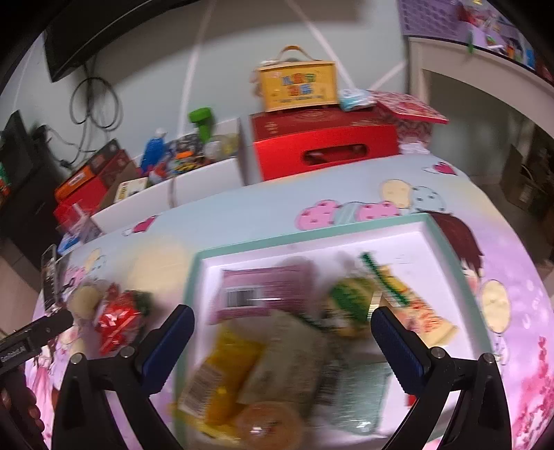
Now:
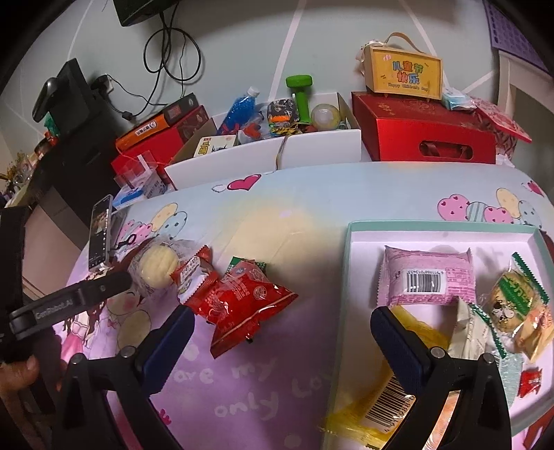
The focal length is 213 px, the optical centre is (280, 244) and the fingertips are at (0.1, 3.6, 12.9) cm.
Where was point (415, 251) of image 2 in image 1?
[239, 270]
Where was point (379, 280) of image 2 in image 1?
[216, 299]
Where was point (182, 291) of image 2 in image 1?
[94, 319]
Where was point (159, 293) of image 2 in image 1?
[89, 323]
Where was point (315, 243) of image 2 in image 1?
[183, 272]
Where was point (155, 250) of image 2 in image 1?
[81, 290]
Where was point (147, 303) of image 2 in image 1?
[82, 331]
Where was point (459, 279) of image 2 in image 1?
[280, 292]
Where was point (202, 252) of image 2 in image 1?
[112, 288]
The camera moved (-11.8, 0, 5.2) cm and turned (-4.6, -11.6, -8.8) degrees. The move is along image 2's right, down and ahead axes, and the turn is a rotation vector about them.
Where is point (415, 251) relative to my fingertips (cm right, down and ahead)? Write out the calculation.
Same point in image 1: (239, 270)
Lens distortion: too large to triangulate
Estimated depth ≈ 15.8 cm
Right of the camera ≈ 11.7 cm
Down from the camera ≈ 0.6 cm
Offset = (right, down, depth) - fingertips = (11.7, 0.6, 15.8) - (0.1, 3.6, 12.9) = (11.6, -3.0, 2.9) cm
Between the fingers? no
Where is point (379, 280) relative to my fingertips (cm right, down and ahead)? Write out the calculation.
Same point in image 1: (216, 299)
Lens distortion: too large to triangulate
Estimated depth ≈ 17.1 cm
Right of the camera ≈ 8.7 cm
Down from the camera ≈ 3.2 cm
Offset = (right, down, depth) - fingertips = (8.7, 3.2, 17.1) - (0.1, 3.6, 12.9) = (8.6, -0.4, 4.2) cm
Between the fingers? no
